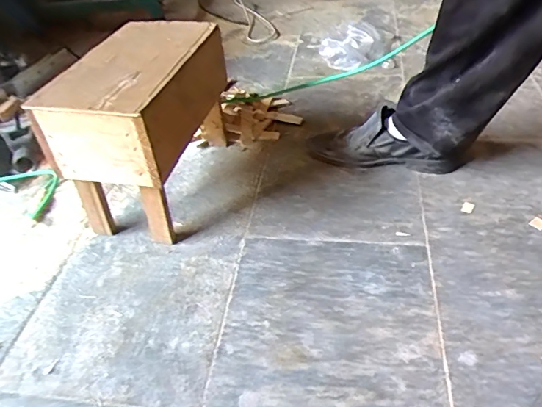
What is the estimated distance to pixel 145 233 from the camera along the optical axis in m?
0.796

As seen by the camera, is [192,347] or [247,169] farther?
[247,169]

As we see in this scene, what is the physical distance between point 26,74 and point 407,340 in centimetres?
112.2

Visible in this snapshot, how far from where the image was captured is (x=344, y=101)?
1.078 meters

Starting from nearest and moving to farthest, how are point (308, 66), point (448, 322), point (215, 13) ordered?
1. point (448, 322)
2. point (308, 66)
3. point (215, 13)

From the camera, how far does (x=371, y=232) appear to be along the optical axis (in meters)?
0.747

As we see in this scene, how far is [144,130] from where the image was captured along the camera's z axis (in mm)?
602

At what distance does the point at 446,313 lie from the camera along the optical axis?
62.1 centimetres

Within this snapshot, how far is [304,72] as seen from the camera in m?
1.185

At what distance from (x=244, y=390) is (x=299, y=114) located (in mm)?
656

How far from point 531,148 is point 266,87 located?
2.064ft

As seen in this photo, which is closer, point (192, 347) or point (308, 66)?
point (192, 347)

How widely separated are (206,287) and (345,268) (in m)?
0.220

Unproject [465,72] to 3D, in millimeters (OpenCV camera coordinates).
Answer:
(293, -198, 667)

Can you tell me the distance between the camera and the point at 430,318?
0.618 m

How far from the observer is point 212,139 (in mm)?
967

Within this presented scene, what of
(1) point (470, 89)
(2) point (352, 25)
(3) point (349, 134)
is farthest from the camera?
(2) point (352, 25)

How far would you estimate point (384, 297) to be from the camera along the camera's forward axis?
653 millimetres

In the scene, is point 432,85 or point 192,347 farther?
point 432,85

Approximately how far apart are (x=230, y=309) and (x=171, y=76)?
356 mm

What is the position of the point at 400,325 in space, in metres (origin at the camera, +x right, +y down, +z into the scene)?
(0.180, 0.170, 0.614)

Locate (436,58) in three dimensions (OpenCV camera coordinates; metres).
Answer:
(0.258, -0.226, 0.690)

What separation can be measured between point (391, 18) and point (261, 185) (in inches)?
34.59
